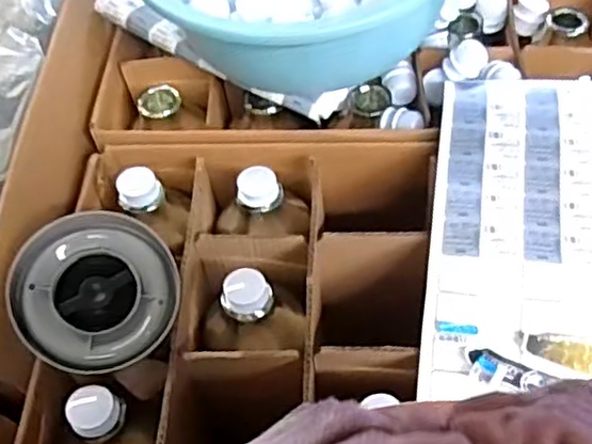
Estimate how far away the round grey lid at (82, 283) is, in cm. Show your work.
Endpoints: (6, 293), (180, 293)
True size ≈ 15.0 cm
Apparent size = 180 − 6 = 174 px
Focal length ≈ 700 px
Distance from the camera = focal length × true size ÷ apparent size = 700 × 15.0 ÷ 174 = 60.3 cm
